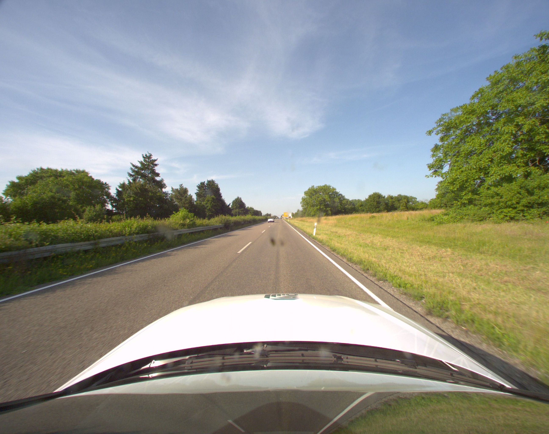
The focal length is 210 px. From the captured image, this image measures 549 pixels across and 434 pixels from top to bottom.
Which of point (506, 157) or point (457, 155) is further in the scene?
point (457, 155)

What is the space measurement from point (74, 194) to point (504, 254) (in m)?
44.6

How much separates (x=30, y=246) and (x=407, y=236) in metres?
15.8

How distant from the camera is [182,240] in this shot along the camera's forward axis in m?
12.5

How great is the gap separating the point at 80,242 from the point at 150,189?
41.1 metres

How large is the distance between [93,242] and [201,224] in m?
10.7

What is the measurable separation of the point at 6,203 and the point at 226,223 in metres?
20.3

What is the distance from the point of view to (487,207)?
12.7 m

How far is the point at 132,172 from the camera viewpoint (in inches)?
1630

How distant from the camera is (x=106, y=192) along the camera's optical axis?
36148mm

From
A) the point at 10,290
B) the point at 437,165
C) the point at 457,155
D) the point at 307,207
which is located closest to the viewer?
the point at 10,290

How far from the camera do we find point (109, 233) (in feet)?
26.4

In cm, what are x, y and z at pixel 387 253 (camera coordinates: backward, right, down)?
(-756, 401, 138)

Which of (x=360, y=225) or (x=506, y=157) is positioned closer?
(x=506, y=157)

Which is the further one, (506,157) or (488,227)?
(506,157)

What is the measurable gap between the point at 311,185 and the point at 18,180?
57.9 metres

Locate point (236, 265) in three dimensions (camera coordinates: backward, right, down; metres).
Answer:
(-6.55, -1.34, 1.57)

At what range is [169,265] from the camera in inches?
265

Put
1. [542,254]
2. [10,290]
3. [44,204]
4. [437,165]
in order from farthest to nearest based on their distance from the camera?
1. [44,204]
2. [437,165]
3. [542,254]
4. [10,290]

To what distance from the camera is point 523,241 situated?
7337mm

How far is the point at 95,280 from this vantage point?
17.0 ft

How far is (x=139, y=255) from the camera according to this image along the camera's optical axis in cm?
862

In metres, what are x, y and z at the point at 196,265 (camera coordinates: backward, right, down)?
(-6.72, -2.69, 1.60)
